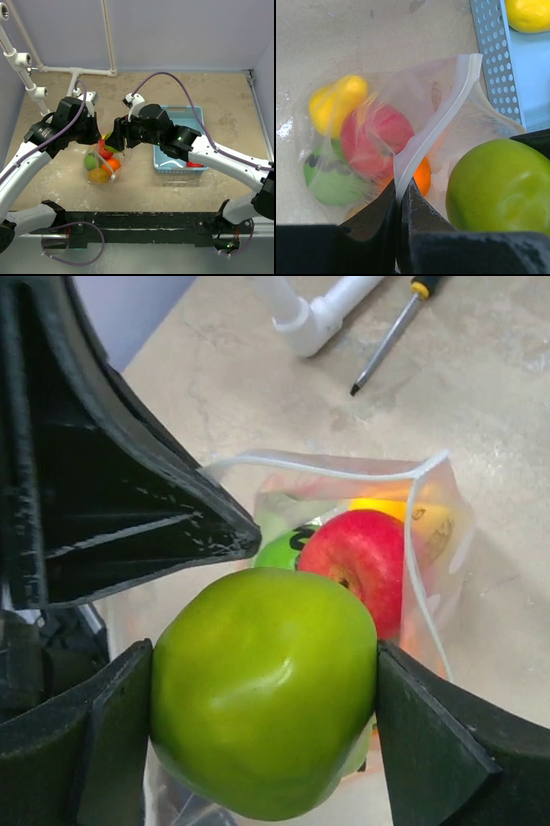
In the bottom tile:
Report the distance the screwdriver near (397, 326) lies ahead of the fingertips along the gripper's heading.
Approximately 34.9 centimeters.
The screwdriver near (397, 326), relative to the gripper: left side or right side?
Right.
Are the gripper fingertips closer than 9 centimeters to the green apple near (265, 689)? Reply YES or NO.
YES.
